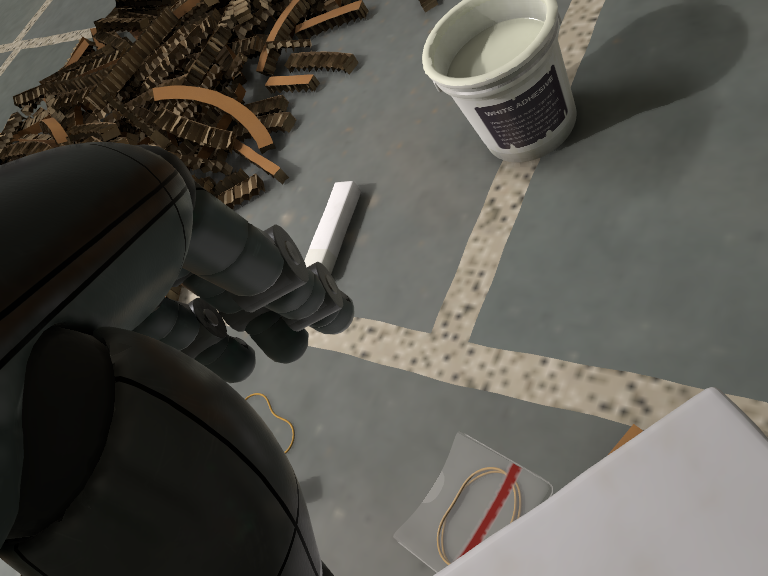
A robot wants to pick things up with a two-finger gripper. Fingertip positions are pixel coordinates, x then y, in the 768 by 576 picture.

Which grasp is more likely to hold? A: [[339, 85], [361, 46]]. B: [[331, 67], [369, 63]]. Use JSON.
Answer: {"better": "A", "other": "blocked"}

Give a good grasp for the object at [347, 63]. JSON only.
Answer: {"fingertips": [[343, 83], [355, 48]]}

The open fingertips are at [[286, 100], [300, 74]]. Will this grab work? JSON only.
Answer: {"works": true}

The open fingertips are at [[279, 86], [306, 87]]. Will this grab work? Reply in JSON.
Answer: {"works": false, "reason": "too_narrow"}

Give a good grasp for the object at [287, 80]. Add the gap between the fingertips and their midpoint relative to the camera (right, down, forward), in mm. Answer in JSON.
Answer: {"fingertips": [[283, 102], [301, 72]], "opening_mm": 59, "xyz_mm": [-133, -292, 1001]}

